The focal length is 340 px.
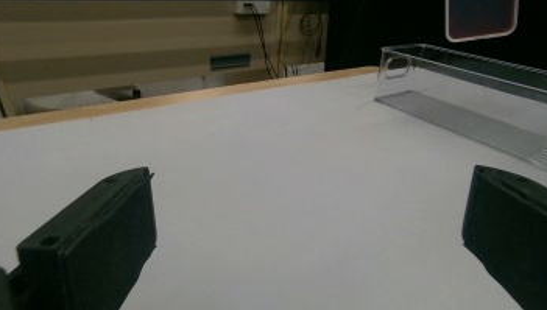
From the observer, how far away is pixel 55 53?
1.199m

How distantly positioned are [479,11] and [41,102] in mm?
1389

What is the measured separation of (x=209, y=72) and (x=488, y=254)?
5.183ft

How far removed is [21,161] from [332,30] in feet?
4.458

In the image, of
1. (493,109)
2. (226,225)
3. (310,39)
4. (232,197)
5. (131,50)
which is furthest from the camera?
(310,39)

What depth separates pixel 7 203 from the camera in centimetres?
24.2

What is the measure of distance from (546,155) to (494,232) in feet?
1.176

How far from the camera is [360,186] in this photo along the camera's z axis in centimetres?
29.0

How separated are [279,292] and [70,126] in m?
0.296

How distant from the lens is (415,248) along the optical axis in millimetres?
226

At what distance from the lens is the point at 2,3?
106.3 cm

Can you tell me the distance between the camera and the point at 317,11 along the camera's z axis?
1.734 metres

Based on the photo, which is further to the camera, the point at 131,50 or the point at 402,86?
the point at 131,50

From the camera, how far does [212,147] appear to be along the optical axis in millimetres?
338

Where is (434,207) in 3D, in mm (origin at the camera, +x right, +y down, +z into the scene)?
(128, 42, 268)

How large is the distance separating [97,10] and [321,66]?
1.119m

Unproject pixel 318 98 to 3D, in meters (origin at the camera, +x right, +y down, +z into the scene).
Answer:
(0.064, -0.080, 0.486)

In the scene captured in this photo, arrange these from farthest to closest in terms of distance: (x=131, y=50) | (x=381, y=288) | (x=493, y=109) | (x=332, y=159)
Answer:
(x=131, y=50), (x=493, y=109), (x=332, y=159), (x=381, y=288)

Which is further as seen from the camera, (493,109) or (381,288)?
(493,109)

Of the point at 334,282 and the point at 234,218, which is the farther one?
the point at 234,218

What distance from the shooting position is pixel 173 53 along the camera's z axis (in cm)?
144.1

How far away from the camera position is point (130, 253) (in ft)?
0.254

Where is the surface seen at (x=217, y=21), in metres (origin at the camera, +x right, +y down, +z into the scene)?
(-0.244, -0.583, 1.477)
